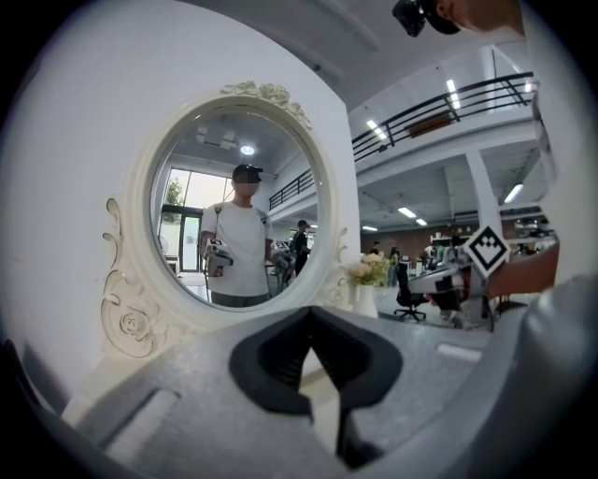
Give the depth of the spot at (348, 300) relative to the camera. Around 0.545 m.
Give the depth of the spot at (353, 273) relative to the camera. Around 0.527 m.
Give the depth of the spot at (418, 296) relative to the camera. Around 2.437 m.
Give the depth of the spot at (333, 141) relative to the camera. Around 0.568 m.
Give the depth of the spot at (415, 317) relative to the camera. Around 2.364 m.
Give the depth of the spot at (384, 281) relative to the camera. Around 0.515 m.
